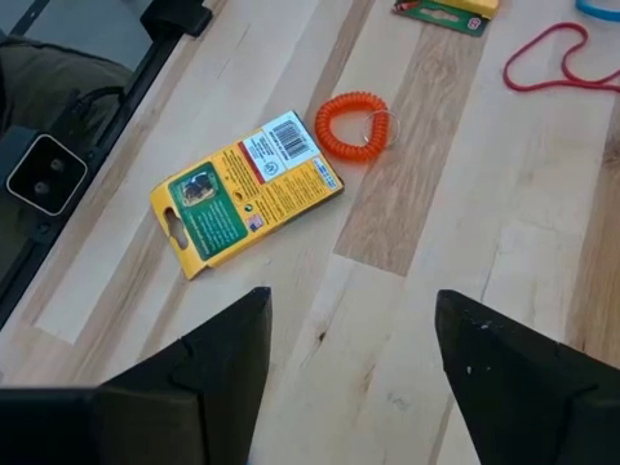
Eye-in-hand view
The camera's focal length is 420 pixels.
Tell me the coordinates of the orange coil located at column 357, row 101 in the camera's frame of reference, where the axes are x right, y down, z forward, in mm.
(28, -91, 289)
